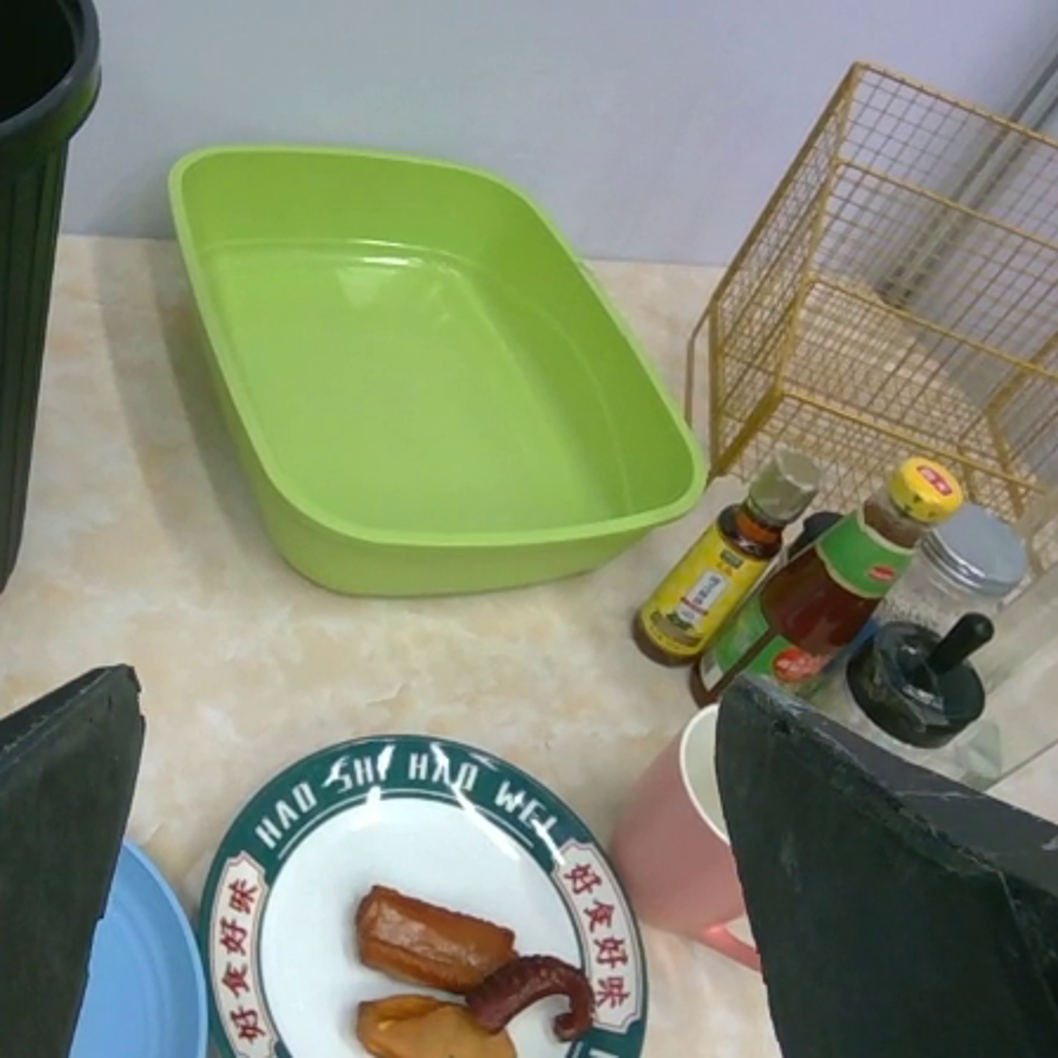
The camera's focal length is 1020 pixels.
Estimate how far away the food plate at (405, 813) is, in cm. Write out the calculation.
Actual span ≈ 19.7 cm
Opposite edges: (199, 934), (636, 934)
Apparent span = 636 - 199 = 437 px
Distance = focal length × actual span / apparent span = 1020 × 19.7 / 437 = 46.0 cm
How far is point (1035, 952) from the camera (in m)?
0.071
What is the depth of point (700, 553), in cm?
55.9
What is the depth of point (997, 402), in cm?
84.1
